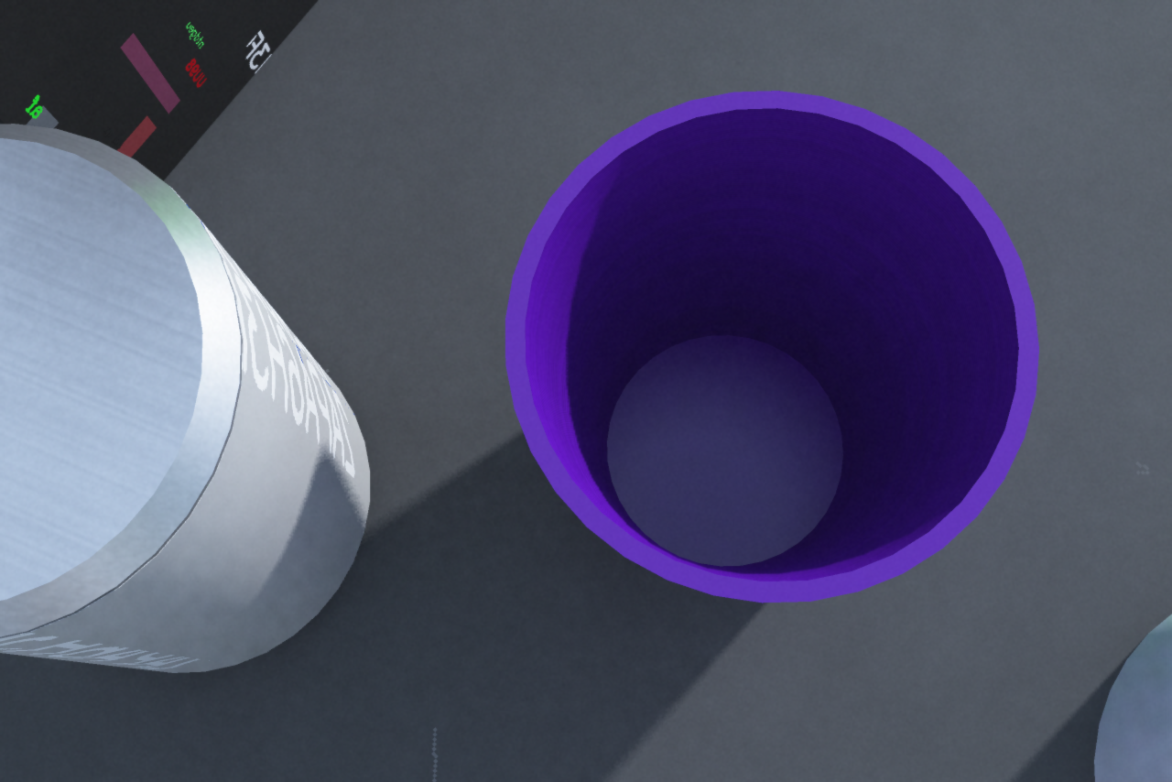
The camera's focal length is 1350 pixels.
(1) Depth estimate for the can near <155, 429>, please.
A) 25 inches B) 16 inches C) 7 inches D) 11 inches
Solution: C)
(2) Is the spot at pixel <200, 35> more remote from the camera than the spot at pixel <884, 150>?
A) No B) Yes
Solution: B)
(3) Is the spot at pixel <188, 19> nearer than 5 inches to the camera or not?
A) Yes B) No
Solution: B)
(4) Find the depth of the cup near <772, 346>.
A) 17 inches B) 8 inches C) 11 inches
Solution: C)
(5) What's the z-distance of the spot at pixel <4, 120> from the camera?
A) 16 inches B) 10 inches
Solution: B)
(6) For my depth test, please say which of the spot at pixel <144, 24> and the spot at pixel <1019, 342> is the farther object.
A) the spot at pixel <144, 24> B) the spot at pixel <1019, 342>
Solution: A)
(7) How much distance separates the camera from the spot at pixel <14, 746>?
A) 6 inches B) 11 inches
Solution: B)
